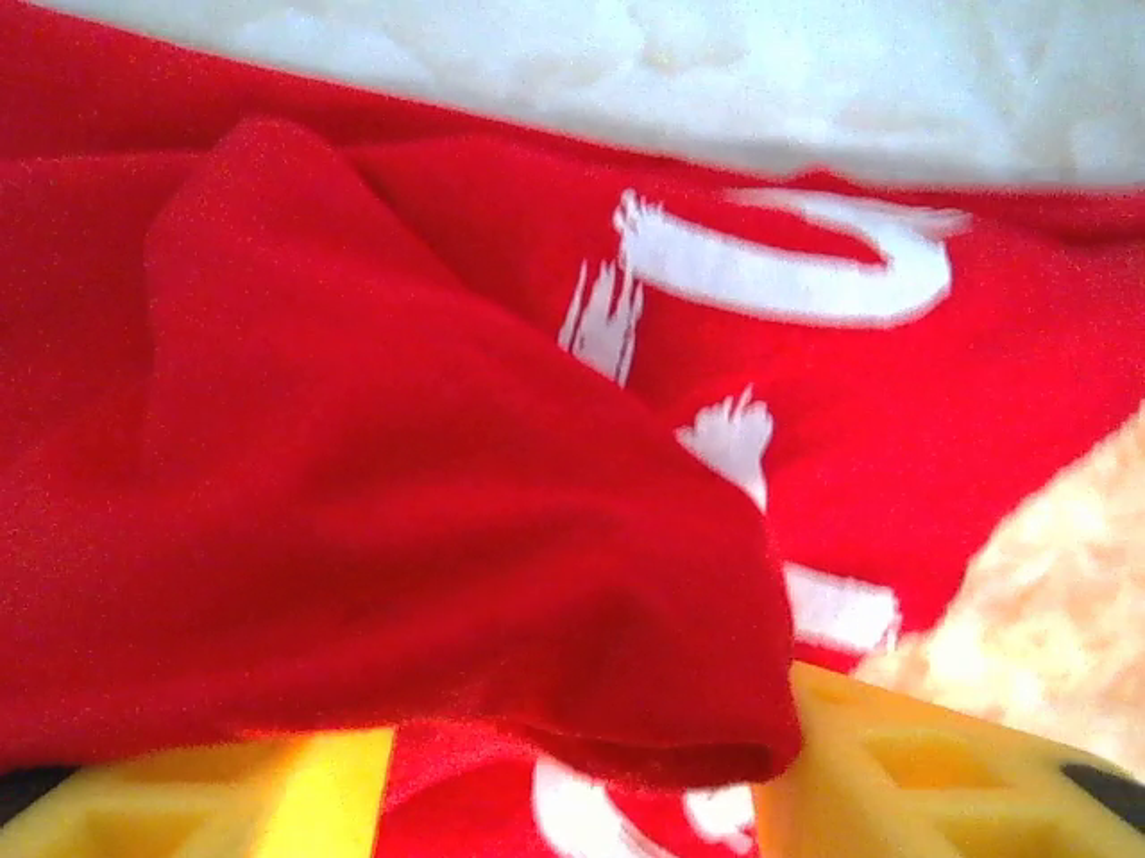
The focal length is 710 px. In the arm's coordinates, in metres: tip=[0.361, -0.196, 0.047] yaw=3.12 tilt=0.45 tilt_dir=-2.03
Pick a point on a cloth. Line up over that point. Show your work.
Cloth: pixel (371, 374)
Going straight down, the gripper lands at: (566, 691)
Offset right in the picture ≈ -0.025 m
Offset up in the picture ≈ 0.041 m
Picture right, in the arm's axes = (cos(yaw), sin(yaw)) = (cos(3.12), sin(3.12)) = (-1.000, 0.022)
Picture up, in the arm's axes = (-sin(yaw), cos(yaw)) = (-0.022, -1.000)
Move = offset right · picture right + offset up · picture up = -0.025 · (-1.000, 0.022) + 0.041 · (-0.022, -1.000) = (0.024, -0.042) m
Goal = tip + move = (0.361, -0.196) + (0.024, -0.042) = (0.385, -0.238) m
Distance to move = √(0.024² + (-0.042)²) = 0.048 m
Lined up before moving (within 0.02 m)? 0.048 ≥ 0.02, so no
